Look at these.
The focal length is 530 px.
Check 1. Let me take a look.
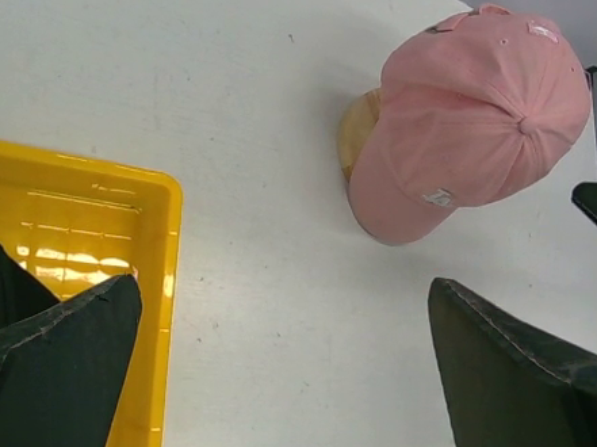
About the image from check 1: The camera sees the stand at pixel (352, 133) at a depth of 23.3 in.
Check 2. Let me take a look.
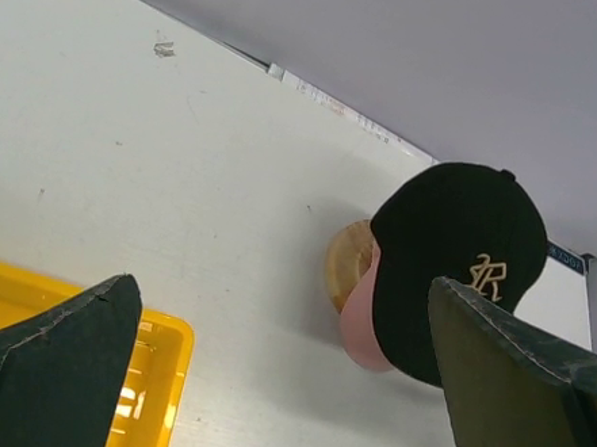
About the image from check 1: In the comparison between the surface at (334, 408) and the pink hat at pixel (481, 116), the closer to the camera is the pink hat at pixel (481, 116).
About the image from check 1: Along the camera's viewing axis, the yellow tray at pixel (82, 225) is 17.6 in out.
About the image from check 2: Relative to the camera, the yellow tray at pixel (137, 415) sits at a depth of 19.3 in.
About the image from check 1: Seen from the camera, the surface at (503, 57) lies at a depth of 16.9 in.
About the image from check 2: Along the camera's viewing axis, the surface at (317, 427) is 23.2 in out.
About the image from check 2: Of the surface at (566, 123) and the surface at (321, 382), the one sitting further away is the surface at (566, 123).
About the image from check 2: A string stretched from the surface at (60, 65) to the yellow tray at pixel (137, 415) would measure 15.0 in.
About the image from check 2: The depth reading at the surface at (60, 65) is 22.9 in.
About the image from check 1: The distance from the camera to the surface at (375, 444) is 21.7 in.
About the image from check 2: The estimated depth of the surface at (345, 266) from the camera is 26.2 in.
